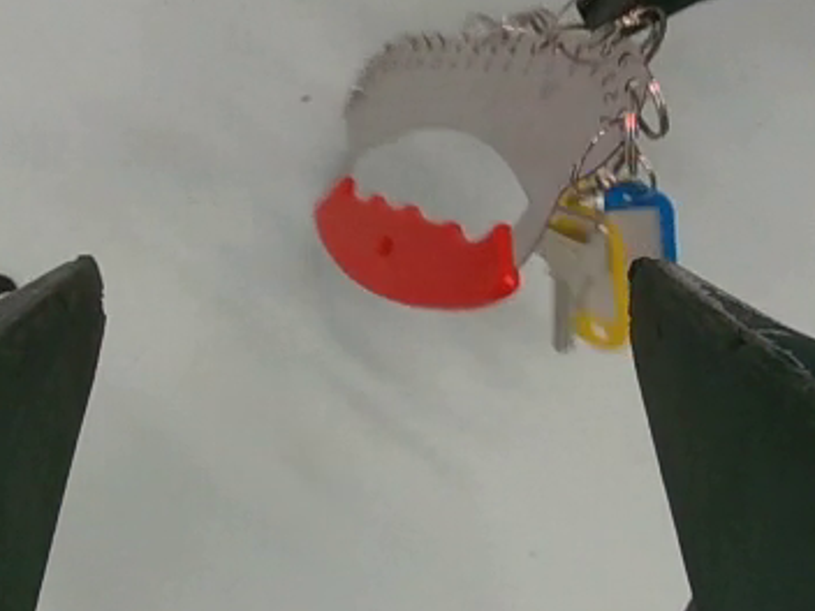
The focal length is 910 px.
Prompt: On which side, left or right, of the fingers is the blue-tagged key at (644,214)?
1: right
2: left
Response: 1: right

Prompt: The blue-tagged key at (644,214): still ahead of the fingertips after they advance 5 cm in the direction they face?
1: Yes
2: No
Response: 1: Yes

